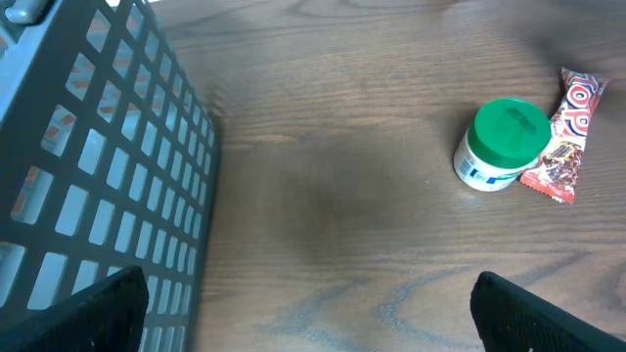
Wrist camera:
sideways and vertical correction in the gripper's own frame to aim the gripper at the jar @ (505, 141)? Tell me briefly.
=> You'd move 17.2 centimeters right and 2.5 centimeters down.
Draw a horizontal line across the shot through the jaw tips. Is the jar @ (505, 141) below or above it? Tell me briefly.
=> In the shot, the jar @ (505, 141) is above the jaw tips.
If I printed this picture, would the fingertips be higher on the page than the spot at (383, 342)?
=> Yes.
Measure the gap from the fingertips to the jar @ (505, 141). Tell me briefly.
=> The jar @ (505, 141) sits 26.6 centimeters from the gripper's fingertips.
